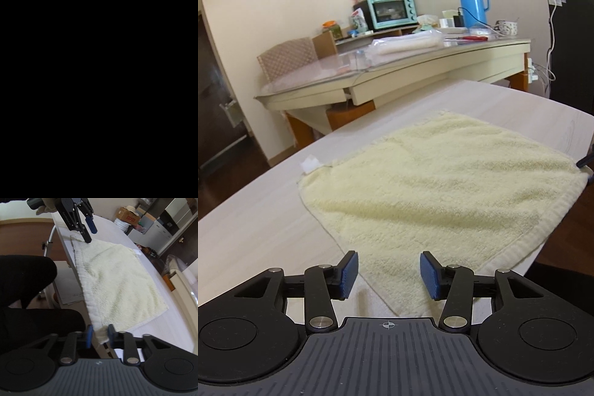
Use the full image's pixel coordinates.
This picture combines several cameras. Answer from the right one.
Say which is nearer to the lens: the cream side table at (x=417, y=79) or the light wood-grain table at (x=244, y=231). Answer in JSON.
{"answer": "light wood-grain table"}
The cream side table at (x=417, y=79) to the small white label at (x=309, y=162), how far (inches)? Answer in JSON.
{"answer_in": 12.3}
I need to know which is nearer the camera, the small white label at (x=309, y=162) or the spot at (x=431, y=355). Answer in JSON.
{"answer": "spot at (x=431, y=355)"}
Does the spot at (x=403, y=23) appear deeper in the image than the spot at (x=453, y=135)? Answer in JSON.
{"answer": true}
What's the distance from my viewpoint to the spot at (x=259, y=182) (inches)? Answer in JSON.
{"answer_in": 13.2}
